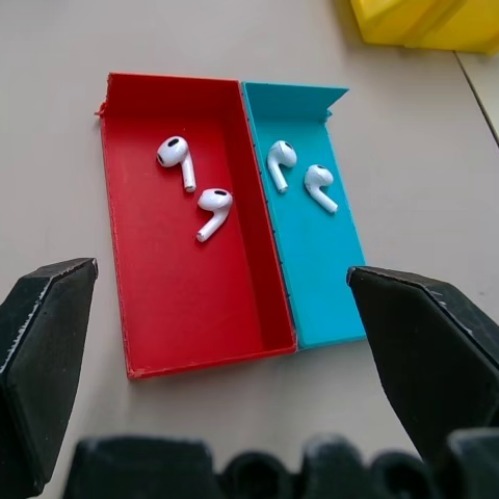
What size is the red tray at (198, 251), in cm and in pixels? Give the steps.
True size ≈ 14.8 cm
Opposite edges: (179, 77), (212, 365)
Size in the image = √((212 - 179)² + (365 - 77)²) = 290 px
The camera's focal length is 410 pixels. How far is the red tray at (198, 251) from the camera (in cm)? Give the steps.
Distance = focal length · true size / size in the image = 410 · 14.8 / 290 = 20.9 cm
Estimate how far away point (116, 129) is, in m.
0.229
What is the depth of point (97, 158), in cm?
22.3
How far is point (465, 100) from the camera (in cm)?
32.8
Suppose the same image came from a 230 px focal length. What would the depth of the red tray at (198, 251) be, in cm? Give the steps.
Distance = focal length · true size / size in the image = 230 · 14.8 / 290 = 11.7 cm
